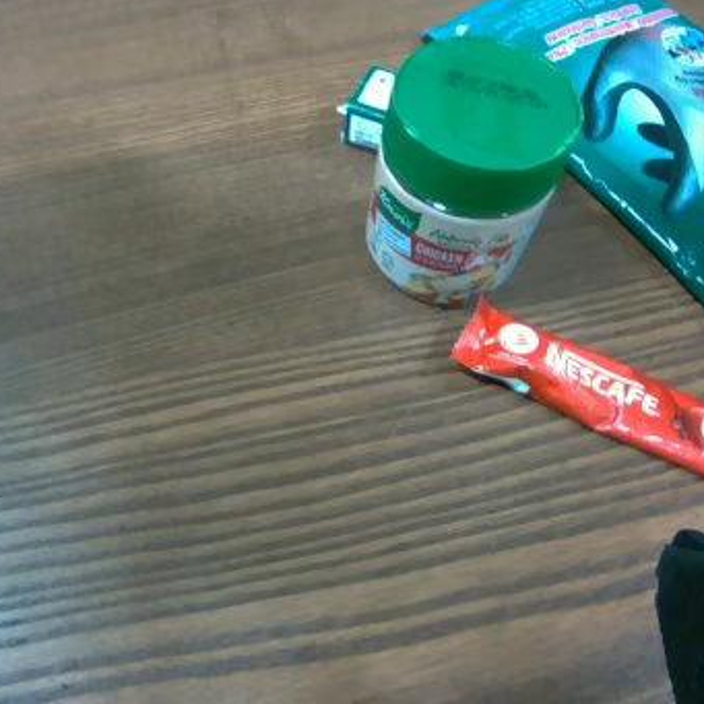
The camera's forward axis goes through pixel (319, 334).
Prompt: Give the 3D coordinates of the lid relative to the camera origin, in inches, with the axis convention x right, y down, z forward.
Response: (2.2, -2.8, 8.8)

